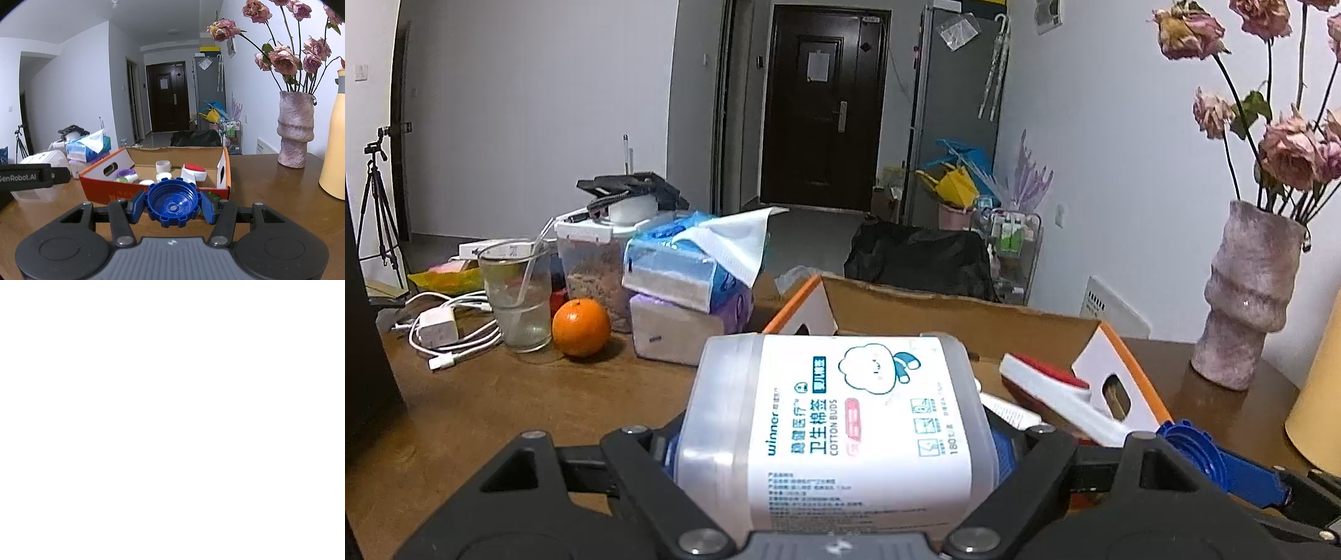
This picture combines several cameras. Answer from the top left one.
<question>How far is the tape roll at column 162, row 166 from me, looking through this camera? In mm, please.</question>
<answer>About 467 millimeters from the camera.</answer>
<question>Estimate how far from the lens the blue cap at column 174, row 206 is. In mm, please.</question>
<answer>Roughly 135 millimeters from the viewpoint.</answer>
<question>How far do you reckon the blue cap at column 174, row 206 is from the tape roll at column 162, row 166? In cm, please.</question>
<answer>33.4 centimeters or so.</answer>
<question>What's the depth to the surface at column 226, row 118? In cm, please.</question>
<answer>It's roughly 217.3 centimeters from the lens.</answer>
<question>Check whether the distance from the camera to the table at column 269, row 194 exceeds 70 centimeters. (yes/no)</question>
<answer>no</answer>
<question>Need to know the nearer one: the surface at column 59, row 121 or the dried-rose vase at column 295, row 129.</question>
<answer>The dried-rose vase at column 295, row 129.</answer>
